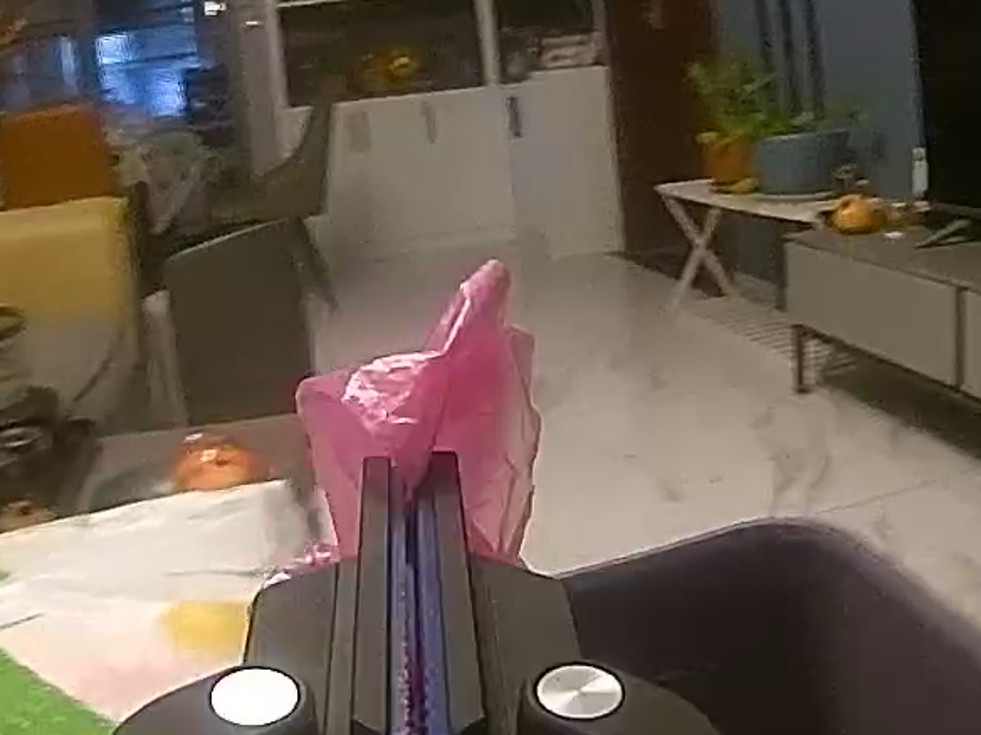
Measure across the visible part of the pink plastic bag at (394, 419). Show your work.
Actual size ≈ 3.1 cm
Edge pixels: (303, 427), (536, 408)
Size in the image = √((536 − 303)² + (427 − 408)²) = 234 px
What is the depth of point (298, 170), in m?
3.904
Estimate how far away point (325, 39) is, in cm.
495.2
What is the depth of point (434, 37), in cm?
500.7
